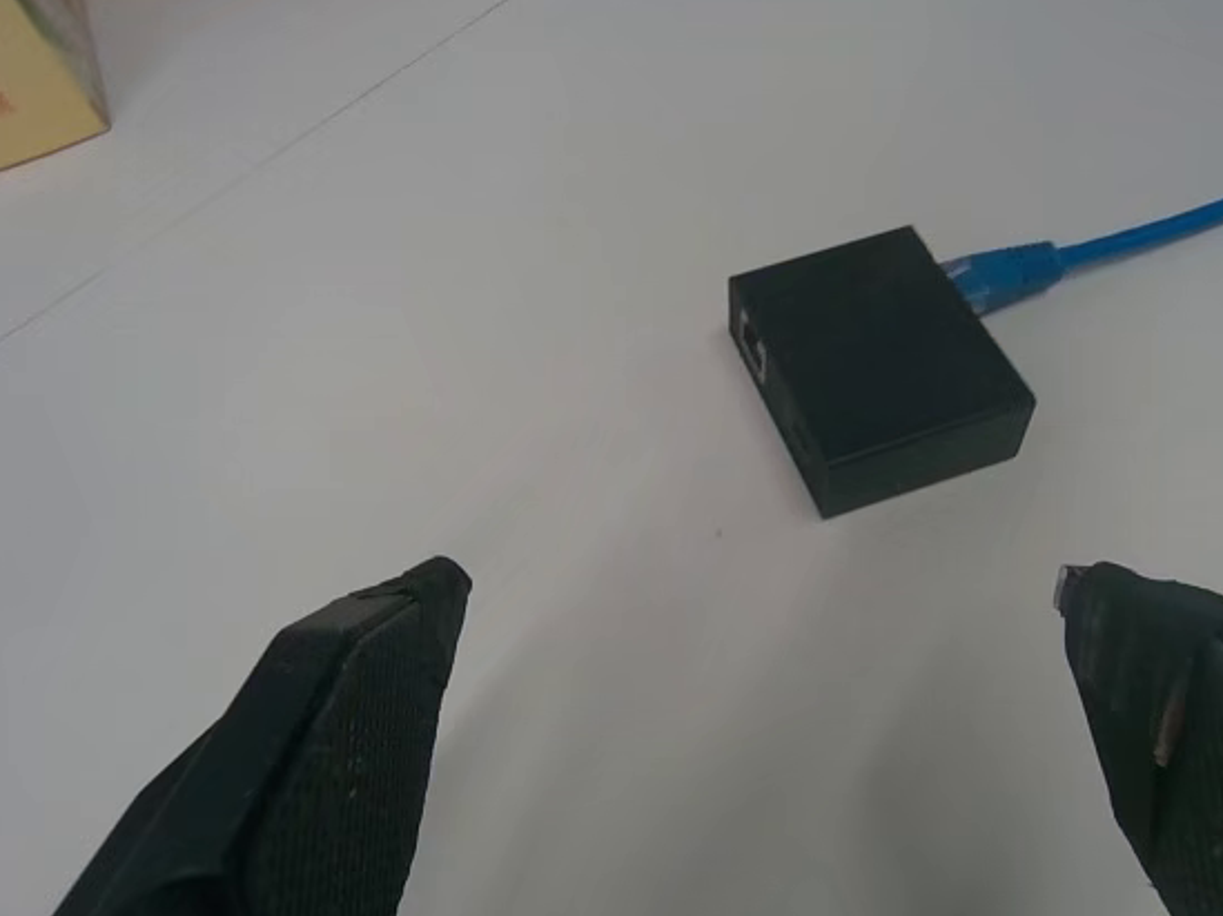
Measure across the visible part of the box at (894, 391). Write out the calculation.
Physical size ≈ 5.5 cm
Endpoints: (824, 250), (939, 480)
Size in the image = √((939 - 824)² + (480 - 250)²) = 257 px
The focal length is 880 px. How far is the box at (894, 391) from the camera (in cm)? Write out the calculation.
Distance from the camera = focal length · physical size / size in the image = 880 · 5.5 / 257 = 18.8 cm
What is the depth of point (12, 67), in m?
0.255
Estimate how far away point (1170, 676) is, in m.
0.077
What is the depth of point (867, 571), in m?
0.168
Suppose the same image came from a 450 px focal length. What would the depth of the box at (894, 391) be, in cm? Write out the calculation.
Distance from the camera = focal length · physical size / size in the image = 450 · 5.5 / 257 = 9.6 cm
